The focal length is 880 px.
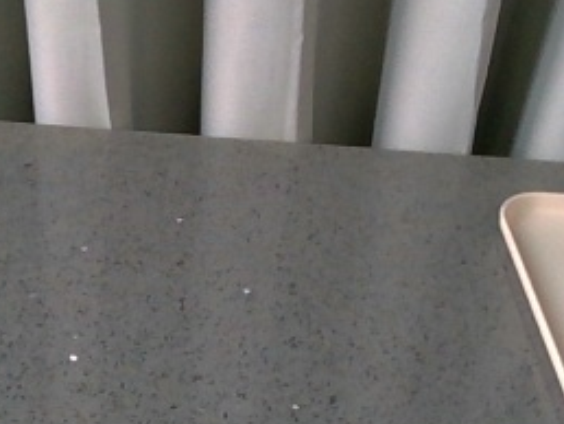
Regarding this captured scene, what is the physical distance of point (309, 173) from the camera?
62.8cm

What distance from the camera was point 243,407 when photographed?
1.411 feet

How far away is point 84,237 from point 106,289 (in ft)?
0.184

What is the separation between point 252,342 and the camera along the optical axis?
1.547 ft

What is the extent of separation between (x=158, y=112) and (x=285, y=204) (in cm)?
15.9

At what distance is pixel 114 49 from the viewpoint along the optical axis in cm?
62.6

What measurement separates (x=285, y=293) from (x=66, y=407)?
0.486 ft

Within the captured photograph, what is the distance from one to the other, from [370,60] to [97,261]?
270 millimetres

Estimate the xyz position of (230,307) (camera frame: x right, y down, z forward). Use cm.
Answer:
(-3.0, 5.3, 49.3)

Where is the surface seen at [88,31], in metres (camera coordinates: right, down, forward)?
(-0.139, -0.129, 0.610)

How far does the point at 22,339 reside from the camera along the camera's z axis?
0.453 m

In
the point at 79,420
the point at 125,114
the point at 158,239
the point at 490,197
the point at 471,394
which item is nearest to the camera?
the point at 79,420

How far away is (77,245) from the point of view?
1.741ft

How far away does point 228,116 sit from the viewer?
661mm

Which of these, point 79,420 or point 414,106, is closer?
point 79,420

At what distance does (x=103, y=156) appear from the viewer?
0.625 metres

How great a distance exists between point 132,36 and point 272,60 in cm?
10.7

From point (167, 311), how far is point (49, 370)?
77 millimetres

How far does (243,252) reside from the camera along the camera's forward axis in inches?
21.24

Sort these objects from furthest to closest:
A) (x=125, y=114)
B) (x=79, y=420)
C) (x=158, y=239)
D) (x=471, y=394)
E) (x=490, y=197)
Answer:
(x=125, y=114)
(x=490, y=197)
(x=158, y=239)
(x=471, y=394)
(x=79, y=420)

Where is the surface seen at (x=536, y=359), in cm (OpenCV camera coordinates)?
(13.3, 7.8, 48.1)

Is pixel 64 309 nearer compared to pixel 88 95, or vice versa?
pixel 64 309

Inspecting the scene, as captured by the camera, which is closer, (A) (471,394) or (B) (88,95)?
(A) (471,394)
